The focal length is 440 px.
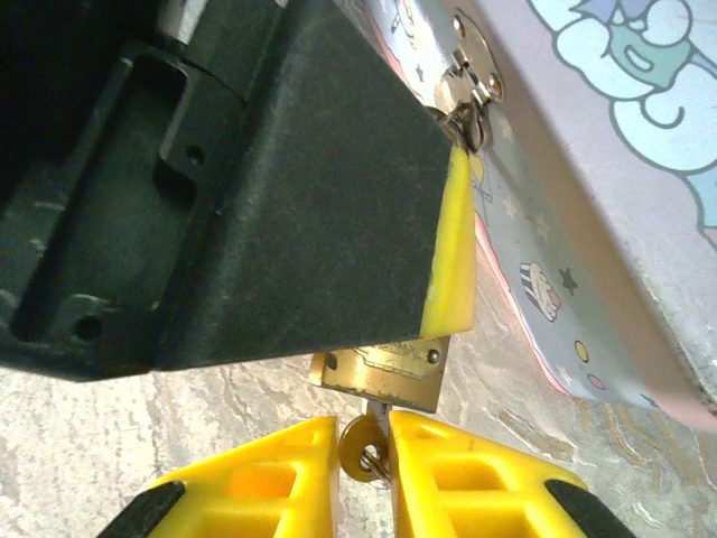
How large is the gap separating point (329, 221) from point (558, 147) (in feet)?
0.15

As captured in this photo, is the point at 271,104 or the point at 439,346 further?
the point at 439,346

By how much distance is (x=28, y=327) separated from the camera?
0.05m

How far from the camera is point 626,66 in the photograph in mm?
80

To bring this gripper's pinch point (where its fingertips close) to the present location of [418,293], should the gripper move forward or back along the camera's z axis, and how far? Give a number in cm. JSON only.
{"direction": "back", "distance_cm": 2.4}

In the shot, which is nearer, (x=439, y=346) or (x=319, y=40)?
(x=319, y=40)

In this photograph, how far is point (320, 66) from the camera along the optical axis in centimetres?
6.6

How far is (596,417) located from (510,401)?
2.7 centimetres

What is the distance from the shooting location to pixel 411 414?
0.09 meters

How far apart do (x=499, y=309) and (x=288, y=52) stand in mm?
108

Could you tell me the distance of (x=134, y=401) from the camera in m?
0.14

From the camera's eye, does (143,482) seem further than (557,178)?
Yes

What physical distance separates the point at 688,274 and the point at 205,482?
0.265 ft

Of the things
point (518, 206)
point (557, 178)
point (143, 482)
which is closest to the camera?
point (557, 178)

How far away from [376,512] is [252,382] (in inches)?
2.20

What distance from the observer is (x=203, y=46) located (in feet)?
0.20

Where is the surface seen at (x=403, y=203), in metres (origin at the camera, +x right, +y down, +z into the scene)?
(0.007, -0.010, 0.070)

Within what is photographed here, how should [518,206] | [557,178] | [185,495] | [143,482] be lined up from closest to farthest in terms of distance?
[185,495] < [557,178] < [518,206] < [143,482]

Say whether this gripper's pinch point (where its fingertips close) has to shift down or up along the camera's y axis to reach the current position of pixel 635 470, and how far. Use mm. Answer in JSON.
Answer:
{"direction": "down", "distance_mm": 25}

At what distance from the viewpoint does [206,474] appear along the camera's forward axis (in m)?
0.07

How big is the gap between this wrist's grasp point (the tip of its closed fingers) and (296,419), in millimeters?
53

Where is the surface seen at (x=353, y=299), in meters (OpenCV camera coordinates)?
(-0.001, 0.004, 0.062)

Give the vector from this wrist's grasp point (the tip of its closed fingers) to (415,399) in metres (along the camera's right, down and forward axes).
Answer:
(0.010, -0.008, -0.002)

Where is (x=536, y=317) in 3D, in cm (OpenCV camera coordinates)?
(5.1, 1.4, 12.7)

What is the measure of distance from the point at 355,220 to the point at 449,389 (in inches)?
3.64

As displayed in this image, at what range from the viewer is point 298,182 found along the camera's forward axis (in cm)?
6.1

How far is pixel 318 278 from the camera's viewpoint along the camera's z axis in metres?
0.06
